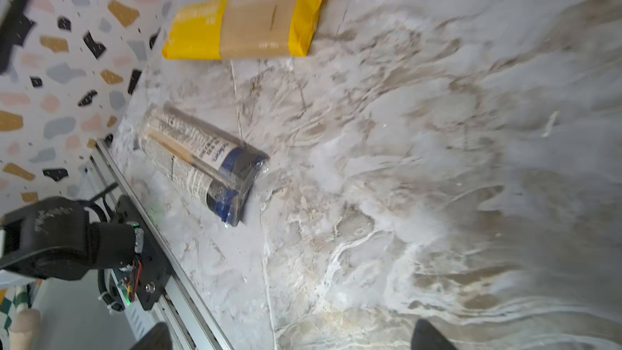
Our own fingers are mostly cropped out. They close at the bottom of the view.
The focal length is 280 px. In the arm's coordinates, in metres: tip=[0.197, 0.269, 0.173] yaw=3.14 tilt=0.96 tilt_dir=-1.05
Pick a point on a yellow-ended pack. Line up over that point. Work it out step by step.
Yellow-ended pack: pixel (263, 23)
Going straight down, the gripper lands at: (404, 300)
Offset right in the image ≈ -0.113 m
Offset up in the image ≈ 0.286 m
Image right, in the arm's axes = (cos(yaw), sin(yaw)) = (cos(3.14), sin(3.14)) = (-1.000, 0.002)
Image up, in the arm's axes = (-sin(yaw), cos(yaw)) = (-0.002, -1.000)
Move = offset right × image right + offset up × image up = -0.113 × (-1.000, 0.002) + 0.286 × (-0.002, -1.000) = (0.112, -0.286) m
New position = tip + move = (0.197, 0.269) + (0.112, -0.286) = (0.309, -0.017) m
Length of the move = √(0.112² + (-0.286)²) = 0.307 m
Lined up to begin with (within 0.02 m)? 0.307 ≥ 0.02, so no
